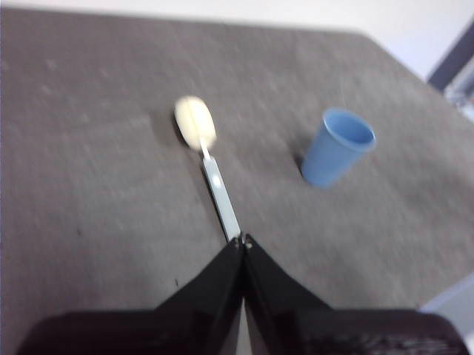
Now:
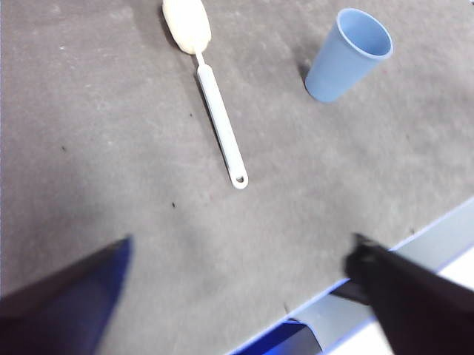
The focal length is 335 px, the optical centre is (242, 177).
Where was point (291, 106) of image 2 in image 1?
[288, 191]
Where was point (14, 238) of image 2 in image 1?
[24, 315]
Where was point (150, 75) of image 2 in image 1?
[161, 167]
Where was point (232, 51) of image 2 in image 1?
[234, 146]
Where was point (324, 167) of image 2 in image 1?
[324, 246]
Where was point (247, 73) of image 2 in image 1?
[247, 164]
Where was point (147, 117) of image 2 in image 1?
[156, 202]
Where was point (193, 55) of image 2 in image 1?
[200, 150]
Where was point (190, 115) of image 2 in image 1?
[196, 200]
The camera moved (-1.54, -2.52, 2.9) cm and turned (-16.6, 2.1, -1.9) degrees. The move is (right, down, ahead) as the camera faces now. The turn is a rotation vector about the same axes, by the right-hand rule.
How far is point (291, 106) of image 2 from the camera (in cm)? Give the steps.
In image 1: (288, 191)
Lens distortion: small
Corrected for the turn = (288, 191) rotated by (16.6, -2.1, 1.9) degrees = (278, 94)
Shift in x = 278 - 291 = -13 px
Pixels from centre = 278 - 242 = 36 px
Depth = (focal length * move right - pixels from centre * move ahead) / shift = (335 * (-1.54) - 36 * 2.9) / (-13) = (-515.9 - 104.4) / (-13) = -620.3 / (-13) = 47.7 cm
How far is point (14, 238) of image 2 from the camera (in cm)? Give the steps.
In image 1: (24, 315)
Lens distortion: small
Corrected for the turn = (24, 315) rotated by (16.6, -2.1, 1.9) degrees = (19, 206)
Shift in y = 206 - 238 = -32 px
Pixels from centre = 206 - 177 = 29 px
Depth = (focal length * move down - pixels from centre * move ahead) / shift = (335 * (-2.52) - 29 * 2.9) / (-32) = (-844.2 - 84.1) / (-32) = -928.3 / (-32) = 29.0 cm
